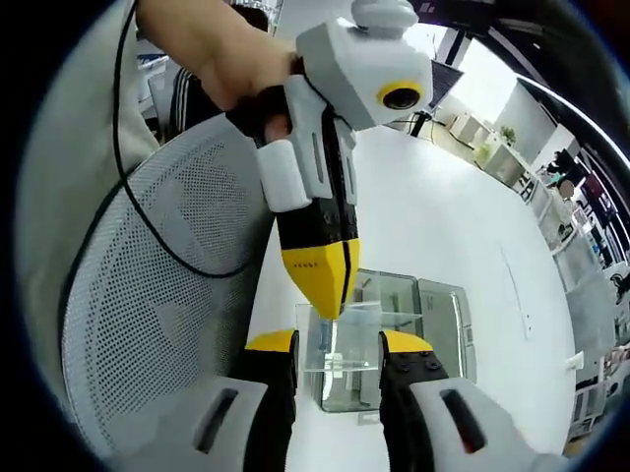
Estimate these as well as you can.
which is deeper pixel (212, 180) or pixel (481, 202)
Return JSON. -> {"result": "pixel (481, 202)"}
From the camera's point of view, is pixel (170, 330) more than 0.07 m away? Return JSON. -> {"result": true}
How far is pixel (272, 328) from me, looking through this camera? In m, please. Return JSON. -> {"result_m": 0.217}
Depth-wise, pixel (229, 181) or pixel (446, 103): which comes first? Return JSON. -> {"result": "pixel (229, 181)"}
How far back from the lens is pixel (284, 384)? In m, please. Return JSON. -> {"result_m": 0.058}
